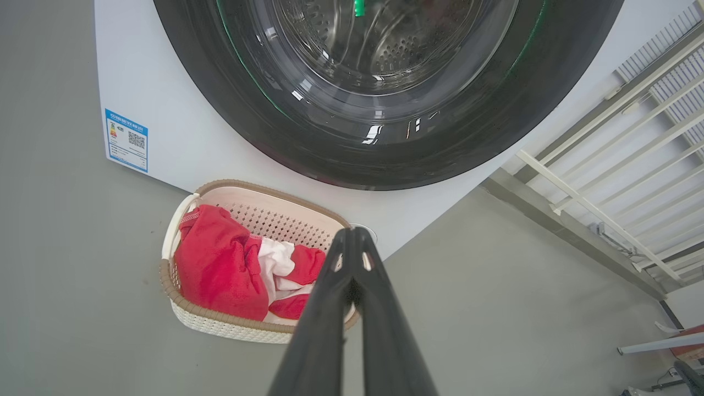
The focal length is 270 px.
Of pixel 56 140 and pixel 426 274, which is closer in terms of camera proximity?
pixel 56 140

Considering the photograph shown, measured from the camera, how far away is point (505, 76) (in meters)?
0.320

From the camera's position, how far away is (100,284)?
0.353 m

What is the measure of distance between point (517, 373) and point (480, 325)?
0.174 meters

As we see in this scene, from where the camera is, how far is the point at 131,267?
38.5cm

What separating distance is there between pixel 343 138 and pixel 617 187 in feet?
5.514

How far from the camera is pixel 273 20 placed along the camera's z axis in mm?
323

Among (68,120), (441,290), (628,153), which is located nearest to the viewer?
(68,120)

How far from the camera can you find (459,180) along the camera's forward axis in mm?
422

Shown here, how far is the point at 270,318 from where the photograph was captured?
0.449 m

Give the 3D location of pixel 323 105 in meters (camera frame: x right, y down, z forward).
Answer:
(-0.042, -0.151, 0.386)

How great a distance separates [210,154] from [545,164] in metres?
1.508

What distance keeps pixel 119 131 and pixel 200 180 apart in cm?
13.7

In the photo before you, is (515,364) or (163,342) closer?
(163,342)

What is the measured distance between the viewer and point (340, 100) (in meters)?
0.383

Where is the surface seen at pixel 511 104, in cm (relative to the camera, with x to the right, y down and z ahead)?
(19.8, -13.2, 32.8)

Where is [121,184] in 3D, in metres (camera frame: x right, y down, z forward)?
(-0.388, -0.042, 0.436)

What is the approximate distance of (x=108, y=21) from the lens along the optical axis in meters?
0.303

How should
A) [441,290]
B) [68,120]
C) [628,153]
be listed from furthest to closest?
[628,153] > [441,290] > [68,120]

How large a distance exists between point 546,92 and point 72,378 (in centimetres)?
64.4

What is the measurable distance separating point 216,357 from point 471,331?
2.206 ft

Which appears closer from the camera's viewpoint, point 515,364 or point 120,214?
point 120,214

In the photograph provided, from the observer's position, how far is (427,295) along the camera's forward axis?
73.6 cm
